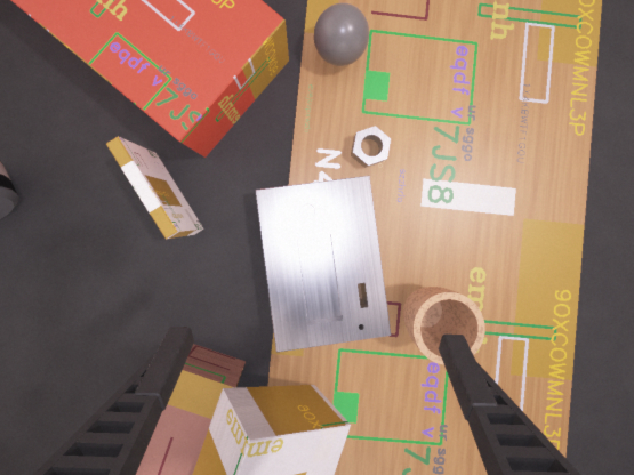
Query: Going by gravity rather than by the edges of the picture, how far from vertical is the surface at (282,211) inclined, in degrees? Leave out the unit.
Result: 90
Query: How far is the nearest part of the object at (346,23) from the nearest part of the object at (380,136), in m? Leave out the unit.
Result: 0.048
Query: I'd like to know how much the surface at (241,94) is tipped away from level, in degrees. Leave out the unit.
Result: 90
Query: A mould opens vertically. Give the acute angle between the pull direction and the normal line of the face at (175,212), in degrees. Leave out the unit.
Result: 90
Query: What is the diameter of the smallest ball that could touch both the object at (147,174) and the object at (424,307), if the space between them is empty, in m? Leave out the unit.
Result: 0.157
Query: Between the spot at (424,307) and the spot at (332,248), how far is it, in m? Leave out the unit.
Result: 0.070
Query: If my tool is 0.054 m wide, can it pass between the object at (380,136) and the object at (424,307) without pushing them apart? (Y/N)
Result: Y.
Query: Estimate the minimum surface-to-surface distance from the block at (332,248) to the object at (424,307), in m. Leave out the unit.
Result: 0.011
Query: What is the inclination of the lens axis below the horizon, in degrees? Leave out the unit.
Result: 86
